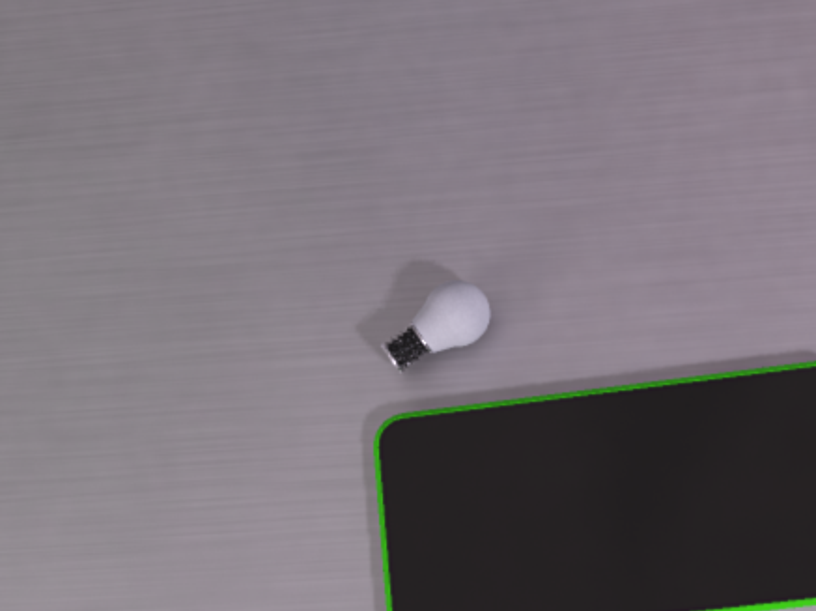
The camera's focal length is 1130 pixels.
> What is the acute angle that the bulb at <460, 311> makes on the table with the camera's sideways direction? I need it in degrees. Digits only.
33
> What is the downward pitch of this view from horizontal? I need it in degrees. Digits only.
70
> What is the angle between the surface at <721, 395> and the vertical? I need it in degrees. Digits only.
90
